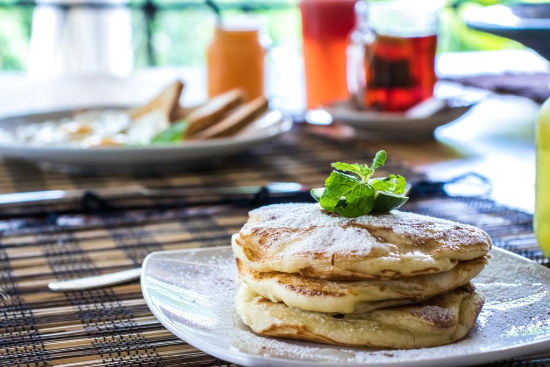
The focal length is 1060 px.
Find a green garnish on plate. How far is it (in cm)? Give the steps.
Location: (360, 189)
Endpoints: (311, 193), (405, 185)
Size in the image = sqrt((405 - 311)^2 + (193 - 185)^2) = 94 px
True size: about 4.8 cm
Distance from the camera = focal length * true size / size in the image = 1060 * 4.8 / 94 = 54.1 cm
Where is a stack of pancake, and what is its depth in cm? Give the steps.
Location: (359, 276)
Endpoints: (238, 270), (473, 287)
Size in the image = sqrt((473 - 238)^2 + (287 - 270)^2) = 236 px
True size: about 11.2 cm
Distance from the camera = focal length * true size / size in the image = 1060 * 11.2 / 236 = 50.3 cm
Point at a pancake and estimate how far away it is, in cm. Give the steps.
Location: (352, 243)
Endpoints: (231, 238), (489, 247)
Size in the image = sqrt((489 - 231)^2 + (247 - 238)^2) = 258 px
True size: about 12.3 cm
Distance from the camera = focal length * true size / size in the image = 1060 * 12.3 / 258 = 50.5 cm
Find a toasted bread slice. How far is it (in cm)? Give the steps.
Location: (235, 120)
Endpoints: (189, 138), (267, 102)
Size in the image = sqrt((267 - 189)^2 + (138 - 102)^2) = 86 px
True size: about 7.2 cm
Distance from the camera = focal length * true size / size in the image = 1060 * 7.2 / 86 = 88.7 cm
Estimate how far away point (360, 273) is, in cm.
49.3
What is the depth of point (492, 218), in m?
0.70
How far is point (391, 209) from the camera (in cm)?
53.8
